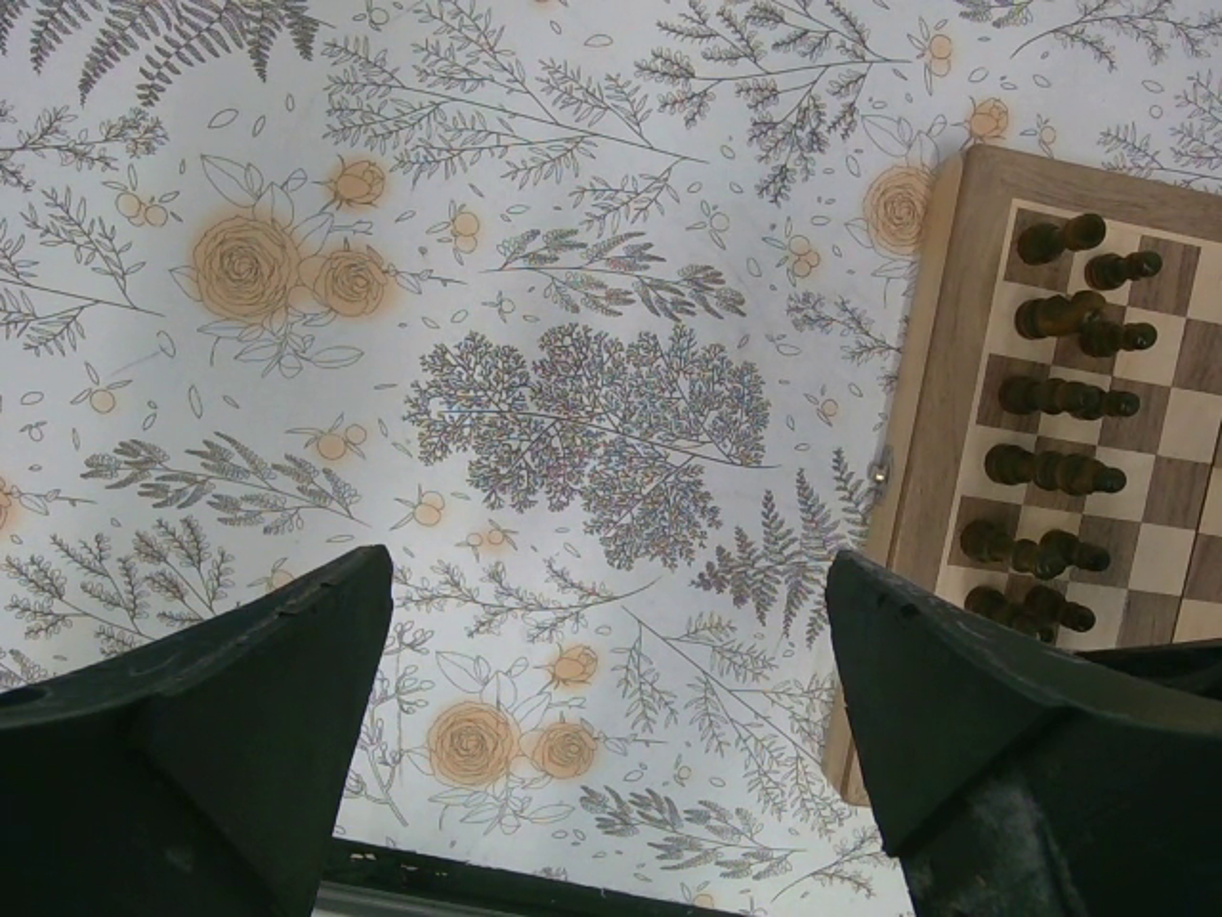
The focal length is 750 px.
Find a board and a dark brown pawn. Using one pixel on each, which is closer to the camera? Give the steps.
Board: at (1159, 526), depth ≈ 33.3 cm
Dark brown pawn: at (1054, 316), depth ≈ 29.3 cm
Depths: 29.3 < 33.3
Answer: dark brown pawn
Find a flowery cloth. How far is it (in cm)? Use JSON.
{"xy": [510, 291], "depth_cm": 30.9}
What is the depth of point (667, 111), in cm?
31.0
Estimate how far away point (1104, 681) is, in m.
0.081
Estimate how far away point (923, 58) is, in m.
0.323
